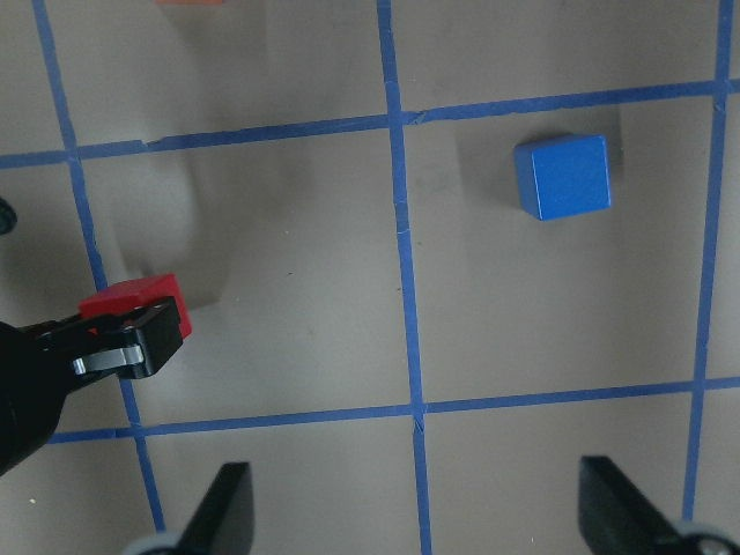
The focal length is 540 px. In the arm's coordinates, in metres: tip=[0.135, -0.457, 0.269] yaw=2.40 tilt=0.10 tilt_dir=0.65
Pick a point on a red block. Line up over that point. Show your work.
Red block: pixel (121, 297)
Spot straight below the gripper: (393, 277)
Error right in the picture: about -0.175 m
Error up in the picture: about 0.009 m (measured parallel to the ground, though from here the point appears below the landing spot)
Picture right, in the arm's axes = (cos(yaw), sin(yaw)) = (cos(2.40), sin(2.40)) = (-0.737, 0.675)
Picture up, in the arm's axes = (-sin(yaw), cos(yaw)) = (-0.675, -0.737)
Move = error right * picture right + error up * picture up = -0.175 * (-0.737, 0.675) + 0.009 * (-0.675, -0.737) = (0.123, -0.125) m
Target = tip + move = (0.135, -0.457) + (0.123, -0.125) = (0.258, -0.582) m
Length of the move = sqrt(0.123^2 + (-0.125)^2) = 0.175 m
Lined up before the move (within 0.02 m)? 0.175 >= 0.02, so no
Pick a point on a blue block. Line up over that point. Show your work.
Blue block: pixel (563, 170)
Spot straight below the gripper: (393, 277)
Error right in the picture: about 0.113 m
Error up in the picture: about 0.082 m
Picture right, in the arm's axes = (cos(yaw), sin(yaw)) = (cos(2.40), sin(2.40)) = (-0.737, 0.675)
Picture up, in the arm's axes = (-sin(yaw), cos(yaw)) = (-0.675, -0.737)
Move = error right * picture right + error up * picture up = 0.113 * (-0.737, 0.675) + 0.082 * (-0.675, -0.737) = (-0.139, 0.016) m
Target = tip + move = (0.135, -0.457) + (-0.139, 0.016) = (-0.004, -0.441) m
Length of the move = sqrt((-0.139)^2 + 0.016^2) = 0.140 m
Lined up before the move (within 0.02 m)? 0.140 >= 0.02, so no
